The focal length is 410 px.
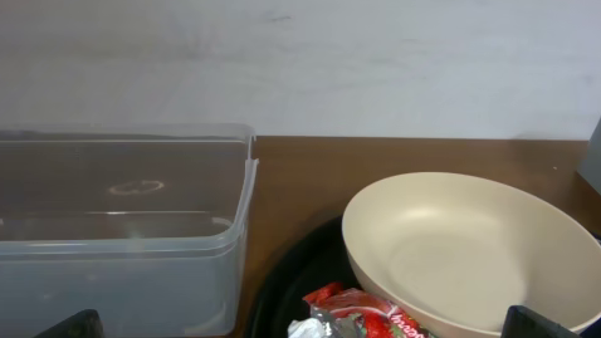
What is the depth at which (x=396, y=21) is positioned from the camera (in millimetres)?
554

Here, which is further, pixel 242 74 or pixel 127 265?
pixel 242 74

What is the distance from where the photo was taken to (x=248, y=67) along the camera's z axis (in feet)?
1.926

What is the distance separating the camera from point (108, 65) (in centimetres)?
58.6

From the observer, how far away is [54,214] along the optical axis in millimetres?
432

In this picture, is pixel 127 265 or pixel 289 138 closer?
pixel 127 265

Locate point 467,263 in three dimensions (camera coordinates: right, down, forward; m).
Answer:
(0.152, 0.086, 0.366)

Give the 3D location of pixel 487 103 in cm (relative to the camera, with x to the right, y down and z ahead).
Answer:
(27.8, -9.7, 60.7)

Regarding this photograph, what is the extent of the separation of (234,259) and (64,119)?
503 millimetres

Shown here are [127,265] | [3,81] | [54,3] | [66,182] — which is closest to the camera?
[127,265]

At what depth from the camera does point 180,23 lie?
21.99 inches

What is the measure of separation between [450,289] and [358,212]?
10.0 cm

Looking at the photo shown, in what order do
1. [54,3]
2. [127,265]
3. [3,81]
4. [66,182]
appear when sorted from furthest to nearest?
[3,81] > [54,3] > [66,182] > [127,265]

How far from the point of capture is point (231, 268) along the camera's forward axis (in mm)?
263

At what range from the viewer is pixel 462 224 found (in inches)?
16.00

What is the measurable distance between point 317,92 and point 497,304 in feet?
1.255

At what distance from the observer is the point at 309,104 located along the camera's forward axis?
2.012 ft

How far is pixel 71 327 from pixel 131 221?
0.363m

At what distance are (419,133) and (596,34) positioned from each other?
26.9 cm

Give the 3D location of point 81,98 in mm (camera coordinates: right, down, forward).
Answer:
(-325, -104, 611)

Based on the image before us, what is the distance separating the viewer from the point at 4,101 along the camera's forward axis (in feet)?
2.011

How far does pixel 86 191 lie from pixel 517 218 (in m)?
0.433

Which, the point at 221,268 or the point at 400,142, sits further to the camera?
the point at 400,142
